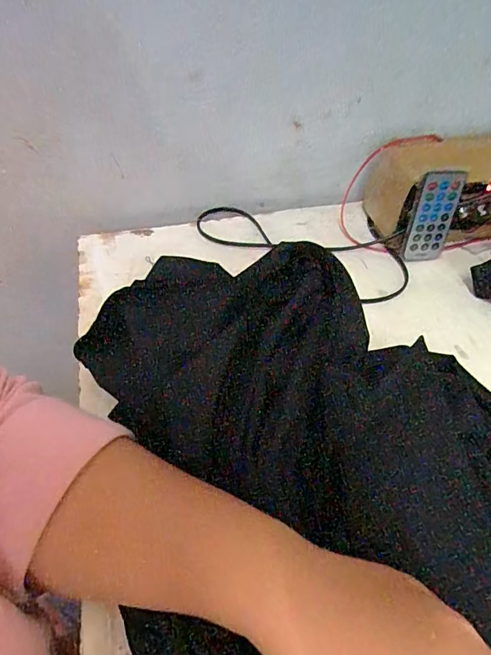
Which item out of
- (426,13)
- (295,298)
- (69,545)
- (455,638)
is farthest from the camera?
(426,13)

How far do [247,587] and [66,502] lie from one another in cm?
9.9

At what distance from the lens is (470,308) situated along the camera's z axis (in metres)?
0.395

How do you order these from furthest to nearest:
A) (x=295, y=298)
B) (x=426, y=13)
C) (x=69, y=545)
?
(x=426, y=13) → (x=295, y=298) → (x=69, y=545)

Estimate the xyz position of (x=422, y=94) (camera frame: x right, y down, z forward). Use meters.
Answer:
(0.175, -0.230, 0.434)

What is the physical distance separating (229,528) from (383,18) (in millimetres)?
390

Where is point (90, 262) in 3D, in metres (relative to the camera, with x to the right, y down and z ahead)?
(-0.148, -0.062, 0.423)

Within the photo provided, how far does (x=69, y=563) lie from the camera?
221mm

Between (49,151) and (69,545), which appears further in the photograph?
(49,151)

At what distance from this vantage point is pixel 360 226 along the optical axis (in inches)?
18.93

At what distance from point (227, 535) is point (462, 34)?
0.461 m

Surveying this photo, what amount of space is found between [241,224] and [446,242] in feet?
0.673

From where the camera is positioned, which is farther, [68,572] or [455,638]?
[68,572]

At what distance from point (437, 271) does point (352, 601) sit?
320 millimetres

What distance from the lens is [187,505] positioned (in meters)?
0.229

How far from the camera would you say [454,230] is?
436 millimetres

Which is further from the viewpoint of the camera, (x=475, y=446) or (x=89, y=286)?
(x=89, y=286)

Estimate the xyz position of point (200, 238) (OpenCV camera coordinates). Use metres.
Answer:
(-0.045, -0.090, 0.445)

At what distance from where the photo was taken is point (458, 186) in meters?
0.388

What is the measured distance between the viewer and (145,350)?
1.027ft

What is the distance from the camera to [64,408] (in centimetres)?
27.1

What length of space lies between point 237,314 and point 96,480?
5.55 inches

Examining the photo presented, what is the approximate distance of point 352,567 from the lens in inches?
8.43
